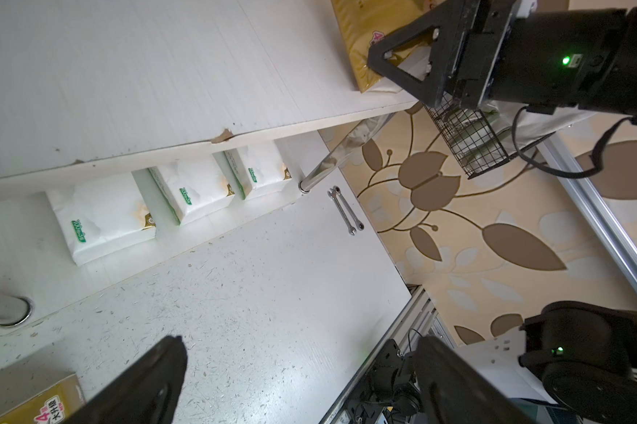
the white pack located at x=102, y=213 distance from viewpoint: 29.1cm
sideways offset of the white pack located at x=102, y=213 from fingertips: left 23.8cm
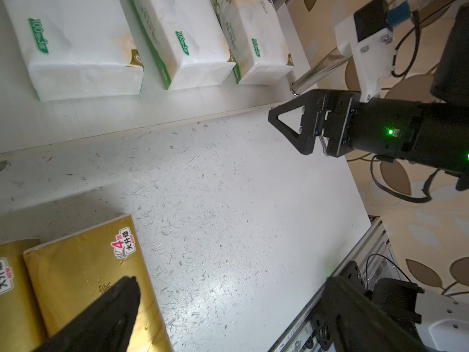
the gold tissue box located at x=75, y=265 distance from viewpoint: 17.1cm
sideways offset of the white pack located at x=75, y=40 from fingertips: left 13.0cm
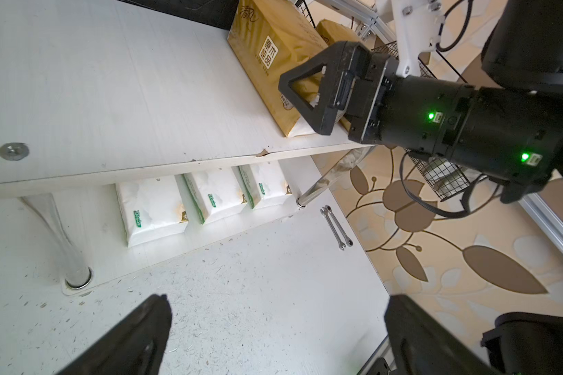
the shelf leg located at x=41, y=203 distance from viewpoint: 15.8cm
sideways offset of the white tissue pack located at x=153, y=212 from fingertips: left 20.1cm
